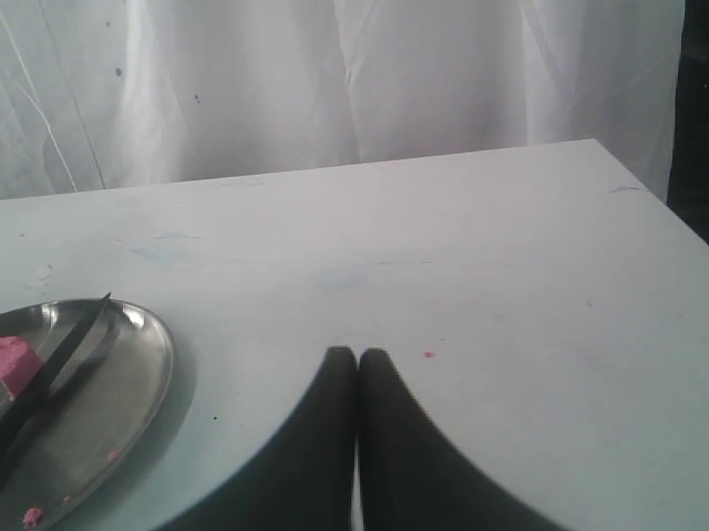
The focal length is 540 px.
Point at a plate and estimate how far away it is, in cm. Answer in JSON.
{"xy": [109, 389], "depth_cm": 39.0}
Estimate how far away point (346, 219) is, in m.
0.567
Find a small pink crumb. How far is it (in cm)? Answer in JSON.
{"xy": [38, 511], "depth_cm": 30.6}
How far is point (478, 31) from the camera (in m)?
0.659
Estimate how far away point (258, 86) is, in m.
0.711
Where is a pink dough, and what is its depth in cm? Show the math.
Location: (20, 364)
Endpoints: (21, 339), (21, 391)
Span in pixels = 391 - 339 = 52 px
Actual span ~ 3.9 cm
Distance = focal length * actual span / span in pixels = 540 * 3.9 / 52 = 40.5 cm
